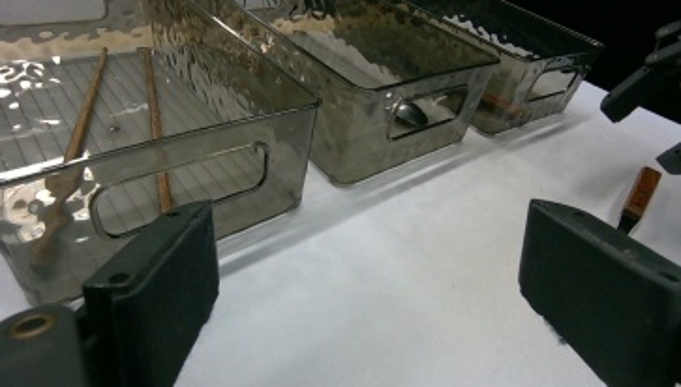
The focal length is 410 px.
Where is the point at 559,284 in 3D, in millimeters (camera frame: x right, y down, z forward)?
(45, 19, 84)

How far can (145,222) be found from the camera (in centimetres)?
22.9

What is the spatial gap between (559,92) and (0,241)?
455 millimetres

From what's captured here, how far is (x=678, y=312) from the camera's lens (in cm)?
6.1

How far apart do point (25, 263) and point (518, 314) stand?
24.1 cm

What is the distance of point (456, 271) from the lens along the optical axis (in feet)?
0.807

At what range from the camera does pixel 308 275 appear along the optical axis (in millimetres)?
225

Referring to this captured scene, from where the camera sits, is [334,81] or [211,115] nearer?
[334,81]

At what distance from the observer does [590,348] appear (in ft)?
0.252

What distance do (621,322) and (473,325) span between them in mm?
158

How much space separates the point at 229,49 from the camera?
0.273m

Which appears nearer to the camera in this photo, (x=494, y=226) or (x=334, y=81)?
(x=334, y=81)

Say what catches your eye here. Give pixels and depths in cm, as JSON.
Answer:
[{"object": "chopstick bin", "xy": [126, 109], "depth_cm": 31.0}]

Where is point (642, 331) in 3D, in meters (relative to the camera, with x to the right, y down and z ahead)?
(0.049, 0.022, 0.065)

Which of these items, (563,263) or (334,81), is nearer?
(563,263)

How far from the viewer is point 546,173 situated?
353 millimetres

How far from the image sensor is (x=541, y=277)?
9.0 cm

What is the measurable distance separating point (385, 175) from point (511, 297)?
0.121 m
